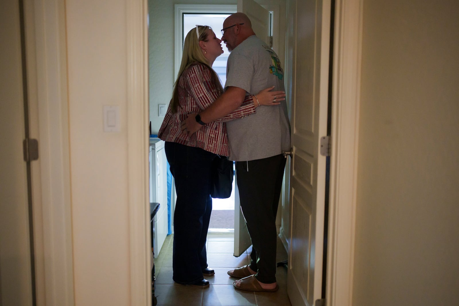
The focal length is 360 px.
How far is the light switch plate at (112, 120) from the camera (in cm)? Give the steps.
Endpoints: (111, 105), (111, 132)
Physical size ≈ 10.3 cm
Apparent size = 132 - 105 = 27 px
Distance from the camera = focal length * physical size / apparent size = 360 * 10.3 / 27 = 137.3 cm
